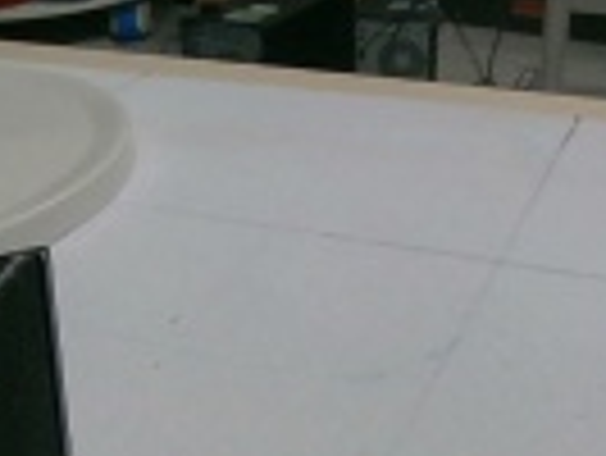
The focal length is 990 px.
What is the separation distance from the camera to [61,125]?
373 mm

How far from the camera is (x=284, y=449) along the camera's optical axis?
21.6cm

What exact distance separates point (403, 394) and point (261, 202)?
0.387 ft

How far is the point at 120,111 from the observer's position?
15.10 inches

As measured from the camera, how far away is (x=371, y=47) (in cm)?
182.3

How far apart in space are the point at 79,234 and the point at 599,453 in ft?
0.585

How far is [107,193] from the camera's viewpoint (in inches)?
13.27

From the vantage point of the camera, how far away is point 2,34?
9.751 feet

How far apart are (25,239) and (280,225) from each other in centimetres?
7.8

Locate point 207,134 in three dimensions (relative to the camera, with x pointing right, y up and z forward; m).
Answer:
(-0.038, 0.036, 0.394)

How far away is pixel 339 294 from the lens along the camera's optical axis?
0.277 meters

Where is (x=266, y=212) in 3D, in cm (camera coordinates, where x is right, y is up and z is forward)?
(-1.2, 0.5, 32.6)

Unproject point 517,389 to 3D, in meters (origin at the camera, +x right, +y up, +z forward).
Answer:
(0.051, -0.038, 0.232)

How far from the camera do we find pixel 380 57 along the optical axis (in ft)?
6.012

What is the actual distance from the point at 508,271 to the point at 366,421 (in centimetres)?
8.1

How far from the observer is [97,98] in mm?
400
